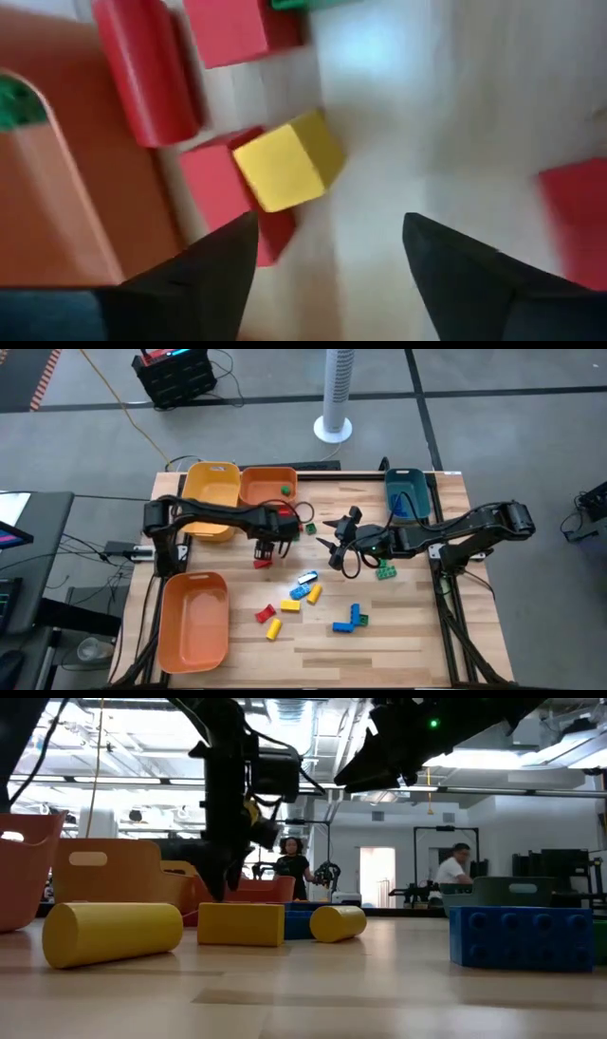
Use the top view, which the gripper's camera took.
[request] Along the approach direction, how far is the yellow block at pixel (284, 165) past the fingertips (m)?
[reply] 0.015 m
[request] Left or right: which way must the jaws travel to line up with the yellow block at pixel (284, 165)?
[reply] left
